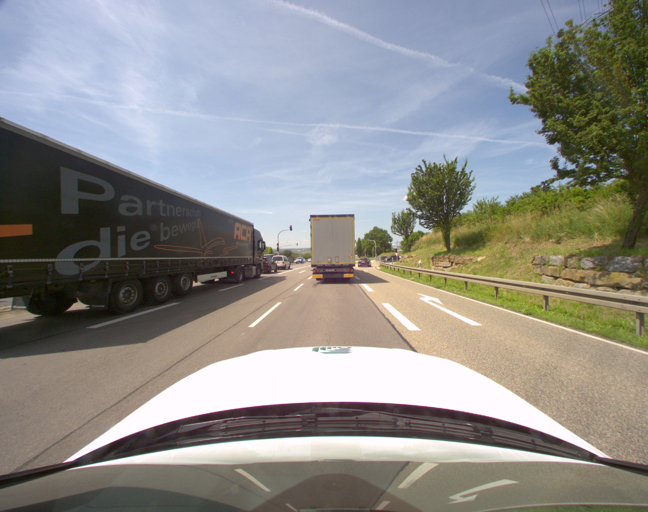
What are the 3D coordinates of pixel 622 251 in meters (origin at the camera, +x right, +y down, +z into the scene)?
(8.40, -0.09, 6.94)

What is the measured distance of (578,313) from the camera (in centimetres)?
618

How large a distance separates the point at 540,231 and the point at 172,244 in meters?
17.1

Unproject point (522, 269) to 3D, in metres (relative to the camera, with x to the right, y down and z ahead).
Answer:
(8.83, 0.68, 11.05)

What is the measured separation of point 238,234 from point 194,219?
182 inches

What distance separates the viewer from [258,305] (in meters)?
7.78

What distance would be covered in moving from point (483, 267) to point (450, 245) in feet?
17.5

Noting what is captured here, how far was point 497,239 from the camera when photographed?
15.9 metres

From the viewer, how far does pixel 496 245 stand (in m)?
15.7

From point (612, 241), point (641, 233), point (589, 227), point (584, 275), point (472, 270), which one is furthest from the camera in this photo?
point (472, 270)

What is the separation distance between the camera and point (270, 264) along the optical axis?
922 inches

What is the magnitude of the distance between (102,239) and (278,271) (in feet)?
74.7

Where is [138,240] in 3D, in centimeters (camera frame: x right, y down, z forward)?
(-555, -39, 706)

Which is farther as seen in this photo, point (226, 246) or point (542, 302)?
point (226, 246)

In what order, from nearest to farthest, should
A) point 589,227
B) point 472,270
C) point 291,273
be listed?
point 589,227 → point 472,270 → point 291,273

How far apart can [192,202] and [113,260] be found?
13.8ft

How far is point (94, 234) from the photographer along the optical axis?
5.63 metres

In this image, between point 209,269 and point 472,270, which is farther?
point 472,270

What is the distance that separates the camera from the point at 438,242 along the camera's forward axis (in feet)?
80.5

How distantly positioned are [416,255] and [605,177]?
2043 cm

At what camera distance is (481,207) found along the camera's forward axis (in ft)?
75.5

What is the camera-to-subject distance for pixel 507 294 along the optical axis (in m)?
9.68

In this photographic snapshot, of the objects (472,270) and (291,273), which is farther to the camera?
(291,273)
